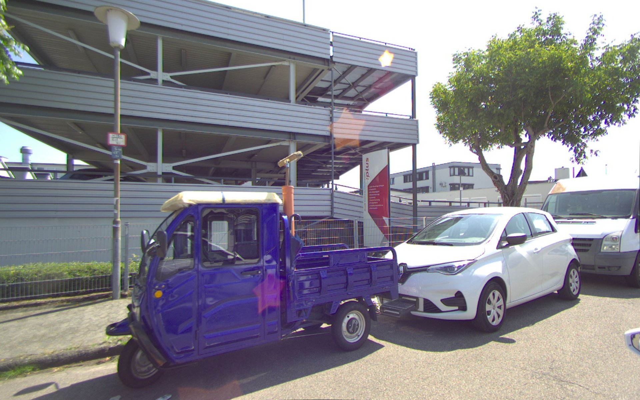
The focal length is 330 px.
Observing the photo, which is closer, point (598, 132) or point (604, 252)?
point (604, 252)

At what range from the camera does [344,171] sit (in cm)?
2152

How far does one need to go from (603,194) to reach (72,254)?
14602 mm

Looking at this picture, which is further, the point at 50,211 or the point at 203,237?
the point at 50,211

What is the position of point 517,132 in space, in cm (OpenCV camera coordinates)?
(1045, -357, 1757)

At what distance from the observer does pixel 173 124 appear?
11170 mm

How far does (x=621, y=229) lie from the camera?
6316mm

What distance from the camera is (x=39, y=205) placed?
9.57 m

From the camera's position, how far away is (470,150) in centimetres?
1818

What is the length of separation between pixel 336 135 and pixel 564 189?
7959mm

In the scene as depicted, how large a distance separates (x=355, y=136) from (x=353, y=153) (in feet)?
14.7

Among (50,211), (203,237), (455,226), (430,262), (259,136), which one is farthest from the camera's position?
(259,136)

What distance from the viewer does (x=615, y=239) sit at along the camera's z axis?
628 centimetres

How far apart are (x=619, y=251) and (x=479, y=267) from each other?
4158mm

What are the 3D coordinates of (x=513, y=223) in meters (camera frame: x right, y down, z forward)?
(3.07, 0.32, 5.28)

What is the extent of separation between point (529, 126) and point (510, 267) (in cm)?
1314

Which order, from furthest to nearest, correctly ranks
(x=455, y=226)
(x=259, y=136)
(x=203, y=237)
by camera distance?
1. (x=259, y=136)
2. (x=455, y=226)
3. (x=203, y=237)

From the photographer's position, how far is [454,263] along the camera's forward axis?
13.6ft

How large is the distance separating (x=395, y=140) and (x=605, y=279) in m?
9.04

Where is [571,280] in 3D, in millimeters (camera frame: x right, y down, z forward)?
(4172, 1262, 5497)

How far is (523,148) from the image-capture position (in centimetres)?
1469

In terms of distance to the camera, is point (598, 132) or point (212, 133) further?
point (598, 132)

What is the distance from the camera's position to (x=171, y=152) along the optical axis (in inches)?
665
